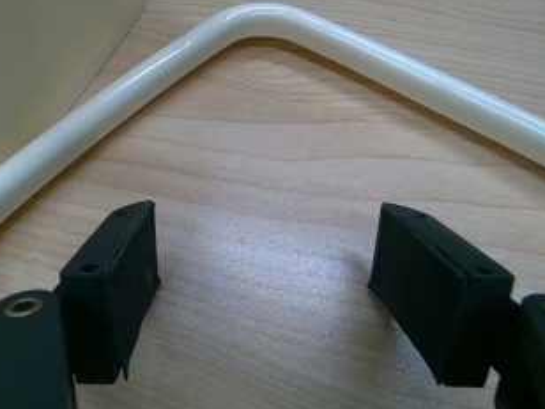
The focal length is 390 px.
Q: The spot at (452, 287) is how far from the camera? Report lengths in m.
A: 0.070 m
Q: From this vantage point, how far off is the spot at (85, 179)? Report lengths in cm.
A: 11.8 cm
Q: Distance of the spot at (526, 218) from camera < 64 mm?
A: no
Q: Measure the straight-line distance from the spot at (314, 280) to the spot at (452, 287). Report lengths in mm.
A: 44 mm
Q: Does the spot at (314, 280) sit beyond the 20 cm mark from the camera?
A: no
